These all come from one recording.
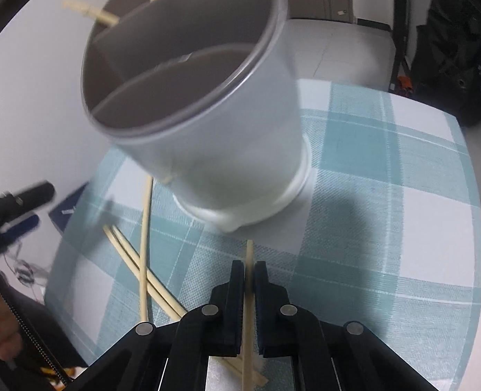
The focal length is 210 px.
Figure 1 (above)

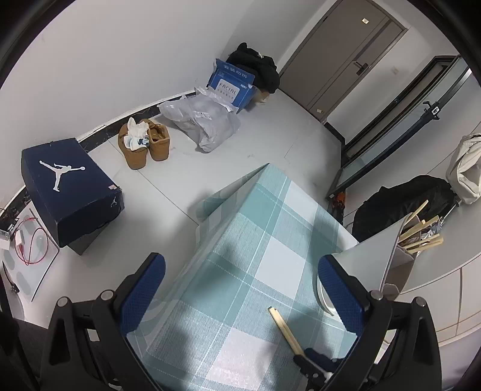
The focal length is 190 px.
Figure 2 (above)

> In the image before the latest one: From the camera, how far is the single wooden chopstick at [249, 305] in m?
about 0.103 m
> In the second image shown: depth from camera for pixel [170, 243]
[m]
about 0.586 m
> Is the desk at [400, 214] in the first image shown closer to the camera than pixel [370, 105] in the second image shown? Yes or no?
yes
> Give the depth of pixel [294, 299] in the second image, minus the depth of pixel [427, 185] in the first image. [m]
0.100 m
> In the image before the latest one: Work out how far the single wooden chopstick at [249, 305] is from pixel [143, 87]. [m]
about 0.118 m
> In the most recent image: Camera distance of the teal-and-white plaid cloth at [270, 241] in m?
about 0.252 m
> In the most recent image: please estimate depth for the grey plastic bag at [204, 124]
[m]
about 0.740 m
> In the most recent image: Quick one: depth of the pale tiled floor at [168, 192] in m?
about 0.669 m
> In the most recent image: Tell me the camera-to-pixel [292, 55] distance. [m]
about 1.646 m
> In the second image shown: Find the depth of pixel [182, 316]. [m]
about 0.155 m
